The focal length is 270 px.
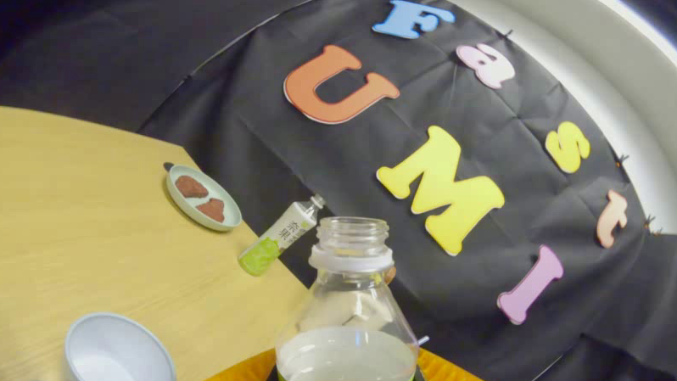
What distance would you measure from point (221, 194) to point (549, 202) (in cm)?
105.9

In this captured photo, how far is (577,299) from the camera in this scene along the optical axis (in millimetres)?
658

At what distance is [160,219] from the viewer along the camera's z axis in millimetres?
427

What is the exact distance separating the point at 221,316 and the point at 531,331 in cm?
98.1

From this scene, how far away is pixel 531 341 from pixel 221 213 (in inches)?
43.79

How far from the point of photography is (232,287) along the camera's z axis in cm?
43.3

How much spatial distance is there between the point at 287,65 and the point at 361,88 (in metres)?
0.26

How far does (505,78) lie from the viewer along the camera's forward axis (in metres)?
0.83

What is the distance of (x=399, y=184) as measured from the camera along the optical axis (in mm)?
773

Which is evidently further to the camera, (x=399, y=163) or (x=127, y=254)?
(x=399, y=163)

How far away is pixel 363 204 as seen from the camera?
0.76 meters

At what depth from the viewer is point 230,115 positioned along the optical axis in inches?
30.92

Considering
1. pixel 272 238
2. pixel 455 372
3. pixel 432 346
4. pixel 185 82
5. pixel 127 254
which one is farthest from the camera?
pixel 185 82

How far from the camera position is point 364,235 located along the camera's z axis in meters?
0.10

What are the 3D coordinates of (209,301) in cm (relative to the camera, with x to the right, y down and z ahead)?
(-20.0, 18.3, 35.0)

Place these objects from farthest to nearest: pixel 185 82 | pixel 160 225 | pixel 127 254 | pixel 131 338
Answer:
1. pixel 185 82
2. pixel 160 225
3. pixel 127 254
4. pixel 131 338

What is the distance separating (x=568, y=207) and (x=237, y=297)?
110.3cm

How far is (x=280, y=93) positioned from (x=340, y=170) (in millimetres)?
349

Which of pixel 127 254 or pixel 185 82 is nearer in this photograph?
pixel 127 254

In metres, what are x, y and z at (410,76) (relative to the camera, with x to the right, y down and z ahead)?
(0.231, -0.456, 0.833)

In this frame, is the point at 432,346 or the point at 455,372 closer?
the point at 455,372

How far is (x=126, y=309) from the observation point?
0.683ft

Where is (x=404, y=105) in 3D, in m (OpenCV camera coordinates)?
(0.200, -0.317, 0.814)
